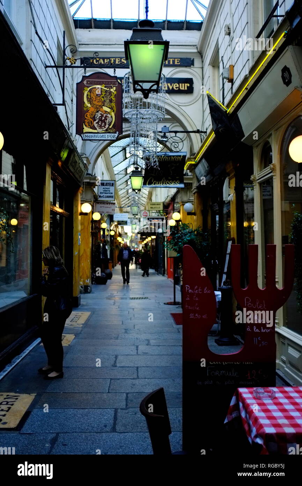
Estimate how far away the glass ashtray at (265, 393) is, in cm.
242.8
